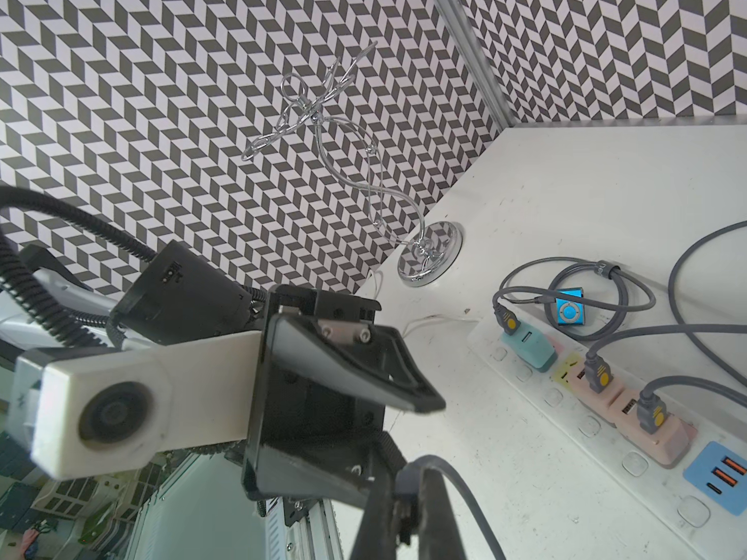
<question>How far is the white power strip at (613,468) from my fingertips? (Unit: cm) Reply in plain English.</question>
<answer>Something like 28.1 cm.</answer>
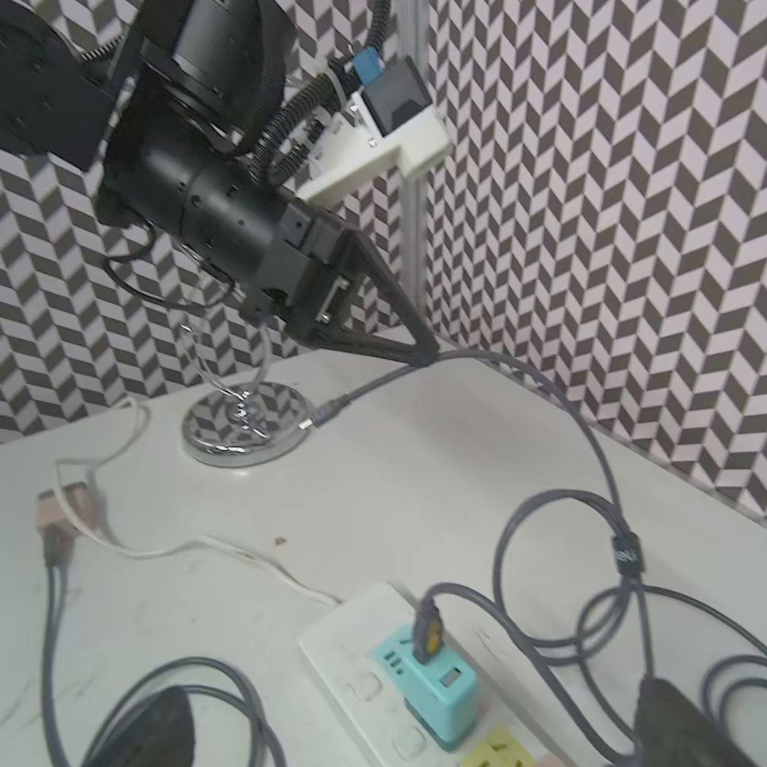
<question>How far is the teal adapter from my fingertips? (Unit: cm) Reply in plain English.</question>
<answer>Something like 20.1 cm.</answer>
